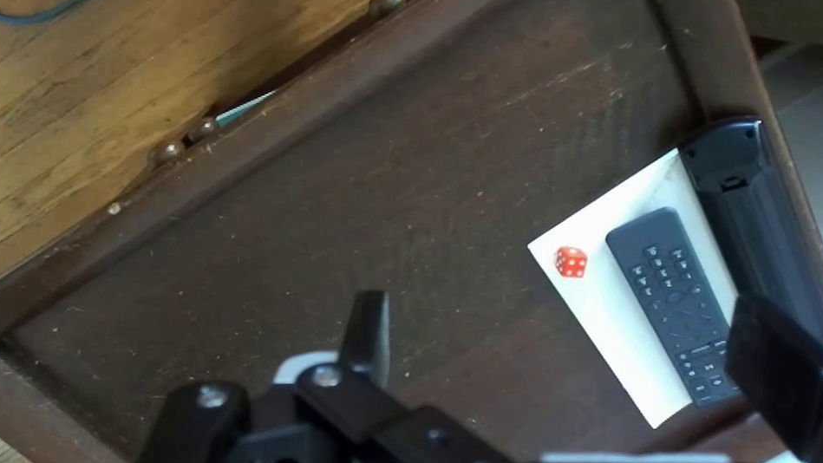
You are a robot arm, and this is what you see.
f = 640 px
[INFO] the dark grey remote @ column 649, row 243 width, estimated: 4 centimetres
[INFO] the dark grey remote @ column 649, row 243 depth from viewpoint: 39 centimetres
